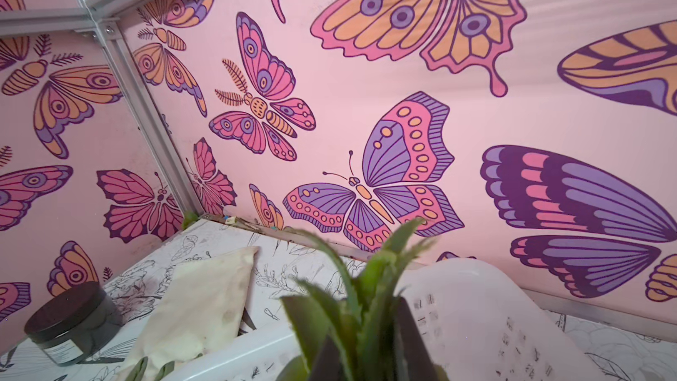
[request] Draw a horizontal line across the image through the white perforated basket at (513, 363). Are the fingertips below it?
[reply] No.
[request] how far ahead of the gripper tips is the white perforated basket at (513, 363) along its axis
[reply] The white perforated basket at (513, 363) is 2.0in ahead.
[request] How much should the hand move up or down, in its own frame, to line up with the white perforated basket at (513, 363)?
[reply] Shift 4.6in down.
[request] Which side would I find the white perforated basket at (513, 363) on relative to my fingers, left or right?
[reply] Hmm, right.
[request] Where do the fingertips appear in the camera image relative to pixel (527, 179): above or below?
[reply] In the camera image, the fingertips are below pixel (527, 179).
